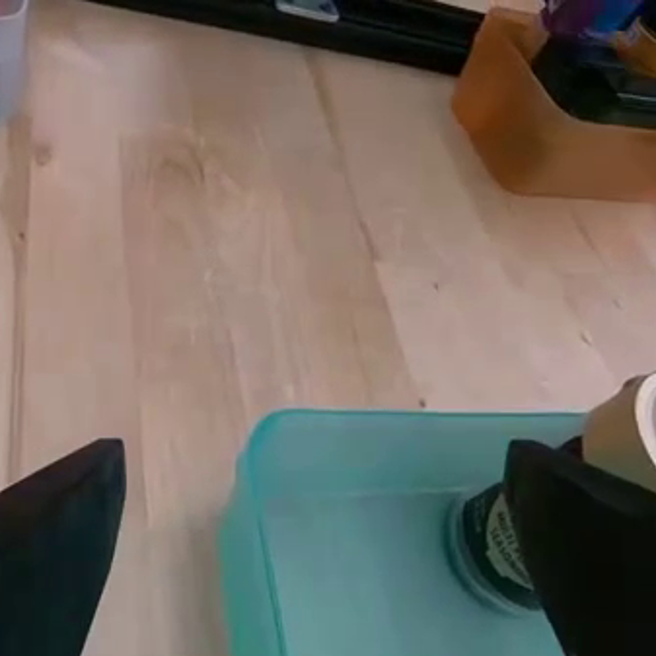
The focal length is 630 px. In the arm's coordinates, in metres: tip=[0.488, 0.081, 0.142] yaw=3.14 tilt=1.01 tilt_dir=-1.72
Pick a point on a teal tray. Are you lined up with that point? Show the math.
Teal tray: pixel (357, 621)
Where the gripper would land if lowered vertically: (189, 643)
Gap right in the image ≈ 0.066 m
Gap up in the image ≈ 0.012 m
Image right, in the arm's axes = (cos(yaw), sin(yaw)) = (cos(3.14), sin(3.14)) = (-1.000, 0.002)
Image up, in the arm's axes = (-sin(yaw), cos(yaw)) = (-0.002, -1.000)
Move = gap right * image right + gap up * image up = 0.066 * (-1.000, 0.002) + 0.012 * (-0.002, -1.000) = (-0.066, -0.012) m
New position = tip + move = (0.488, 0.081) + (-0.066, -0.012) = (0.422, 0.069) m
Distance to move = sqrt((-0.066)^2 + (-0.012)^2) = 0.067 m
Lined up (within 0.02 m)? 0.067 >= 0.02, so no
